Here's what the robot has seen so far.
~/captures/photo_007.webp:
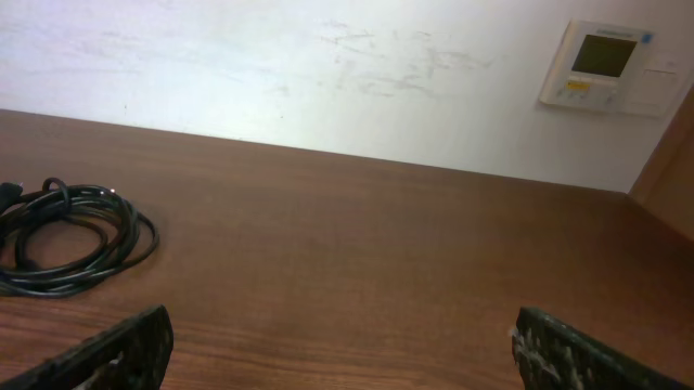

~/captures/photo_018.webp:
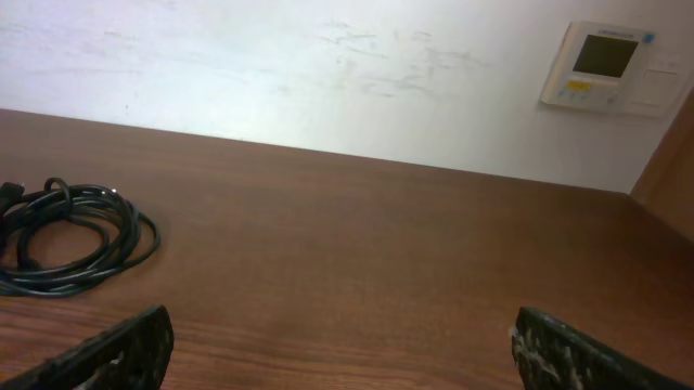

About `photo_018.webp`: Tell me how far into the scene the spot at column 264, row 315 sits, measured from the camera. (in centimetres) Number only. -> 30.1
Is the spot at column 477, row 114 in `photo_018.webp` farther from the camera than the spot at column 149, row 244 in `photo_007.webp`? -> Yes
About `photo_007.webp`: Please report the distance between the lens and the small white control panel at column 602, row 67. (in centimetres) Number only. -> 53.7
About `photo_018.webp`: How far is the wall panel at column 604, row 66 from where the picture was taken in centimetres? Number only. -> 53.5
